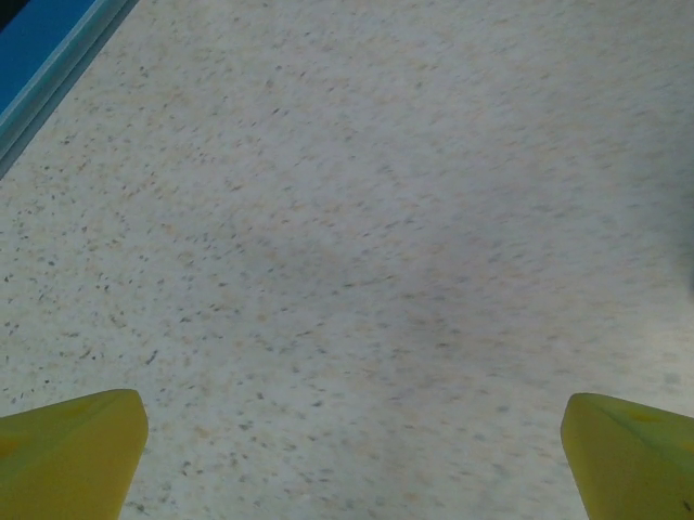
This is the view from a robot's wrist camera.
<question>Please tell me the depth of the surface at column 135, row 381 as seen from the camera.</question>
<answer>Looks like 20.5 centimeters.</answer>
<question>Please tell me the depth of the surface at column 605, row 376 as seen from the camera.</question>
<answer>Looks like 21.8 centimeters.</answer>
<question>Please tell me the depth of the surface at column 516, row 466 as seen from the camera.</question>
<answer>Looks like 19.9 centimeters.</answer>
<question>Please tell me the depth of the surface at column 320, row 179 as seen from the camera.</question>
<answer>Looks like 25.9 centimeters.</answer>
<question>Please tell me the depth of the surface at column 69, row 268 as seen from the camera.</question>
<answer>Looks like 22.7 centimeters.</answer>
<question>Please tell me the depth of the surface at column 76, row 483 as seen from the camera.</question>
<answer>Looks like 7.3 centimeters.</answer>
